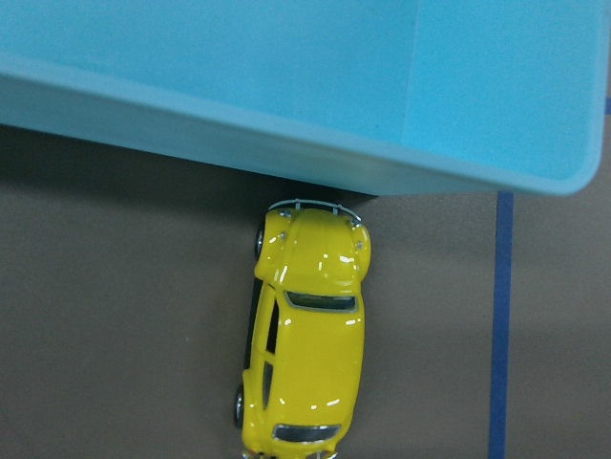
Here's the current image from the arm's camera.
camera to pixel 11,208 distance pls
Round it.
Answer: 17 centimeters.
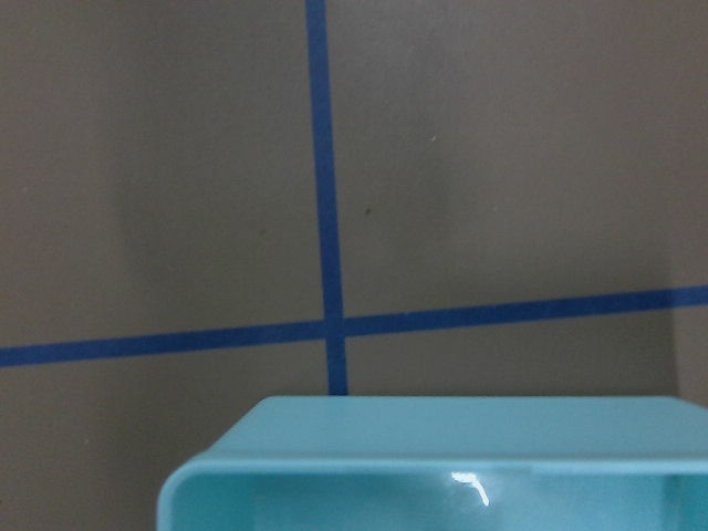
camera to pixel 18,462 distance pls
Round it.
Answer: 29 centimeters.
